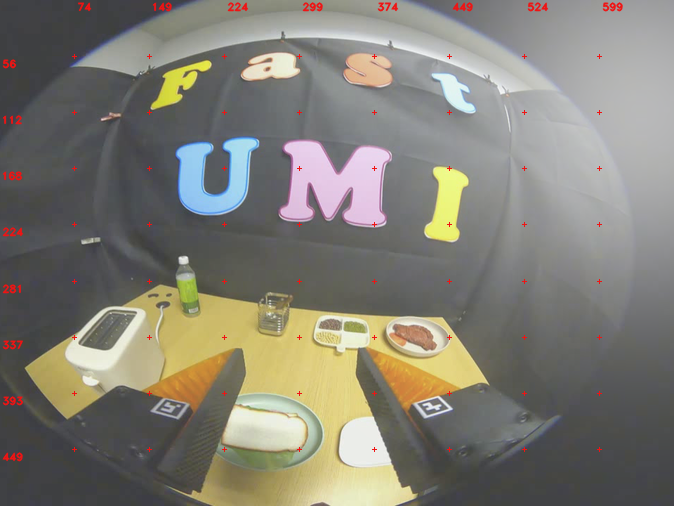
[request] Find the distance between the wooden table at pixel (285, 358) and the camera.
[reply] 19 in
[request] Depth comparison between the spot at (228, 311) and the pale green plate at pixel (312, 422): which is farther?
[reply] The spot at (228, 311)
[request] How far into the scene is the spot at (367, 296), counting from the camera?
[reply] 32 in
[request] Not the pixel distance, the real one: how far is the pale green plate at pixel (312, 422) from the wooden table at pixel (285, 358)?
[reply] 9 in
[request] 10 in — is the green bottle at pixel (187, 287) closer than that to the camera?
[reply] No
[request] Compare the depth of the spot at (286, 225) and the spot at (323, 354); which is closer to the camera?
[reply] The spot at (323, 354)
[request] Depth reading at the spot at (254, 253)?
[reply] 29 in
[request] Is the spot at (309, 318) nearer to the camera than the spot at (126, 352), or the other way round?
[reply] The spot at (126, 352)
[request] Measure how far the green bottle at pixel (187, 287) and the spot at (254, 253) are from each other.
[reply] 10 in
